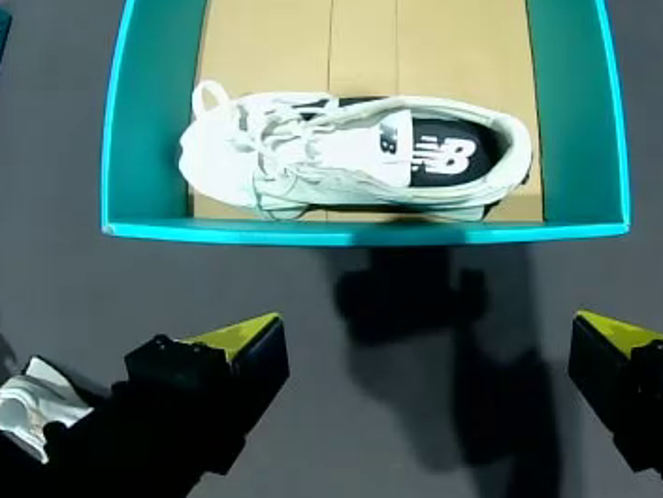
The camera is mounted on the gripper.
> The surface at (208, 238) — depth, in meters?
0.243 m
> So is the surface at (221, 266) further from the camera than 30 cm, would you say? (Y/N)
Y
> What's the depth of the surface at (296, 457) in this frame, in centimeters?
40.1 cm
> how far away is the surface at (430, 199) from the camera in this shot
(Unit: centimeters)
26.2 cm
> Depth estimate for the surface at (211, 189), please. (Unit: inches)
12.5 in
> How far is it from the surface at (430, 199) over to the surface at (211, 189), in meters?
0.176 m
